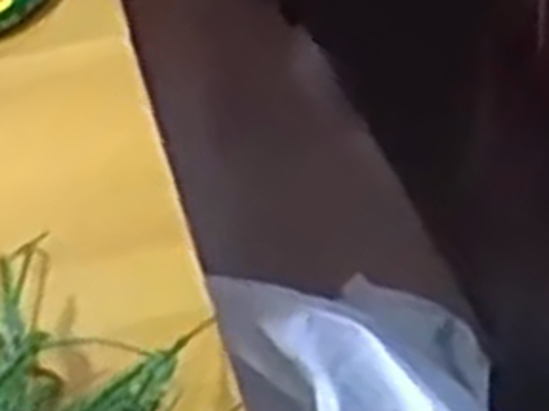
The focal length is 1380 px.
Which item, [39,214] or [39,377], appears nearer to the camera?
[39,377]

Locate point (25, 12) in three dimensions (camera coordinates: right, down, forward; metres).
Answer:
(-0.148, -0.115, 0.818)

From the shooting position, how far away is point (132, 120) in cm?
74.6

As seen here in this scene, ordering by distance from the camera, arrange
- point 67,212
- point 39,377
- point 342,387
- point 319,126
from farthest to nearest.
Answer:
point 319,126 → point 342,387 → point 67,212 → point 39,377

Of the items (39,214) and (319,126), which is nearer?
(39,214)

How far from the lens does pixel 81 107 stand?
2.504 feet

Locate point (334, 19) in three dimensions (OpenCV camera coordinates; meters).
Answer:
(0.067, -0.207, 1.533)

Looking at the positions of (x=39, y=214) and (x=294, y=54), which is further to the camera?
(x=294, y=54)

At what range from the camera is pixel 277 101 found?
1.758 meters

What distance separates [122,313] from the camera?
651 mm

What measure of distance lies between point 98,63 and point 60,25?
47 millimetres

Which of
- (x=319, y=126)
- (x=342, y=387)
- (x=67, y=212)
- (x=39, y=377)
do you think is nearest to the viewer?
(x=39, y=377)

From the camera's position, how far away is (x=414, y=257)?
1.433m

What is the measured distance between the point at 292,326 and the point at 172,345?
1.138 feet

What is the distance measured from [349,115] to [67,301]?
2.915 ft

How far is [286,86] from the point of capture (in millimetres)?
1732

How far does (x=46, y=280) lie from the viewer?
2.211ft

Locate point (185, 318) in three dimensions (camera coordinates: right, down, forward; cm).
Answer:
(-4.1, 5.2, 63.8)

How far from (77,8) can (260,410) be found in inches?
15.88

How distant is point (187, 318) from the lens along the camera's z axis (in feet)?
2.090

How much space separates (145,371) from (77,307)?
0.102 m

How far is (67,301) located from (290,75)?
1.088 metres

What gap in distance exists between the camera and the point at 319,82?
163.3cm
